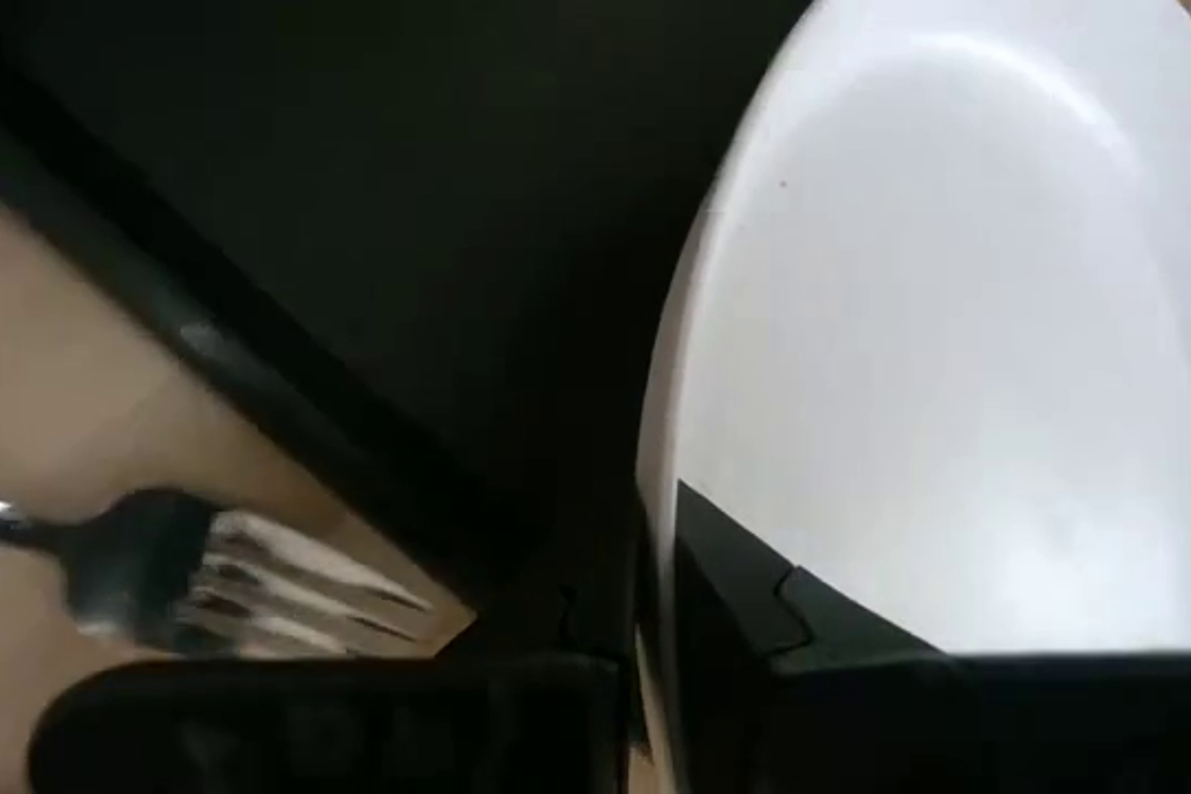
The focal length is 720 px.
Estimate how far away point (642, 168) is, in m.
0.18
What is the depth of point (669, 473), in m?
0.09
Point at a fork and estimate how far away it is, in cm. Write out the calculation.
Location: (199, 581)
Edge pixels: (138, 642), (174, 490)
Apparent size = √((174 - 138)² + (642 - 490)²) = 156 px
True size ≈ 2.8 cm
Depth = focal length · true size / apparent size = 720 · 2.8 / 156 = 12.9 cm
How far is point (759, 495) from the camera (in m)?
0.12
